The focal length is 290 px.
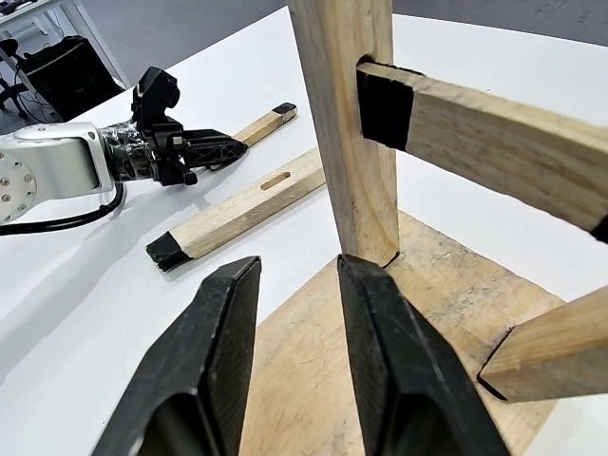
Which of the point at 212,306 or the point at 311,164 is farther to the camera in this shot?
the point at 311,164

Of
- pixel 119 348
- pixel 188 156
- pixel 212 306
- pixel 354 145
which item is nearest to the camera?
pixel 212 306

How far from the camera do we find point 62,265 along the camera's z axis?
0.29m

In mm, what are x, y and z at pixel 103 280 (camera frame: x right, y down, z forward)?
(-186, 32, 271)

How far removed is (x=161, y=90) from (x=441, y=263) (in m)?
0.28

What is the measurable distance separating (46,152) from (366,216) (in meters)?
0.26

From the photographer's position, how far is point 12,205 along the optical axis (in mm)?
220

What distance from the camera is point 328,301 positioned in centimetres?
18.9

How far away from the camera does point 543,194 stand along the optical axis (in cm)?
8.4

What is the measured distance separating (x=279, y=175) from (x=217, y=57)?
1.348 feet

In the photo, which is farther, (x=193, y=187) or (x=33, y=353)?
(x=193, y=187)

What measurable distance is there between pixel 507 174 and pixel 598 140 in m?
0.02

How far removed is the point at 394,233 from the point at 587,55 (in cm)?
35.1

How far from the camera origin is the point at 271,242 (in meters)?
0.26

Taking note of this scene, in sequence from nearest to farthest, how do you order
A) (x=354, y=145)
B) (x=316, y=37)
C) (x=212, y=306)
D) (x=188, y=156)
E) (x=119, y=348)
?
(x=212, y=306), (x=316, y=37), (x=354, y=145), (x=119, y=348), (x=188, y=156)

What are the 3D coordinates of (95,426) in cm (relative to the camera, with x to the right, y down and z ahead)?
(-14.0, 12.2, 19.5)

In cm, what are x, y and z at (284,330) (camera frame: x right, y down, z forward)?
(-1.1, 5.4, 18.4)

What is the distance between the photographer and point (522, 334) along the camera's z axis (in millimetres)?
135

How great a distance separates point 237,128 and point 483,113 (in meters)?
0.35

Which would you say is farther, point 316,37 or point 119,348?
point 119,348

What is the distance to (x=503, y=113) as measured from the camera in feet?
0.27

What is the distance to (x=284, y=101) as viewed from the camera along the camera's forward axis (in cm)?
39.8

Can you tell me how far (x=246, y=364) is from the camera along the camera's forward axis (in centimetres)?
7.7
